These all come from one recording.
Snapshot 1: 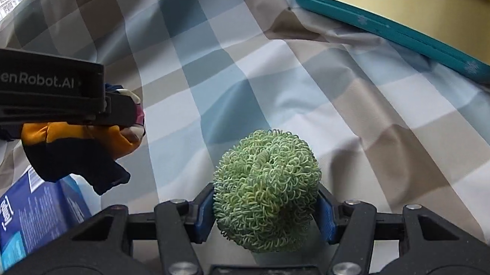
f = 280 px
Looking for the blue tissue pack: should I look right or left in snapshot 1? left
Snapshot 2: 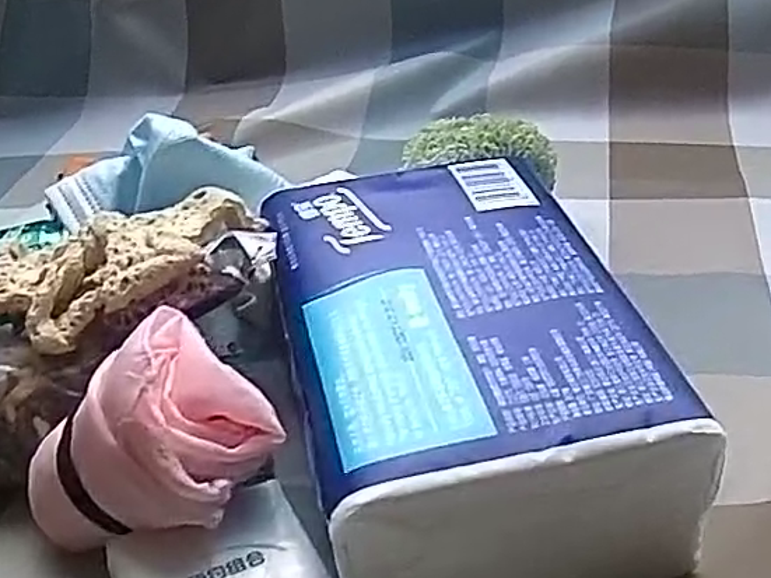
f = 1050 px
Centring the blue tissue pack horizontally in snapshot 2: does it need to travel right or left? left
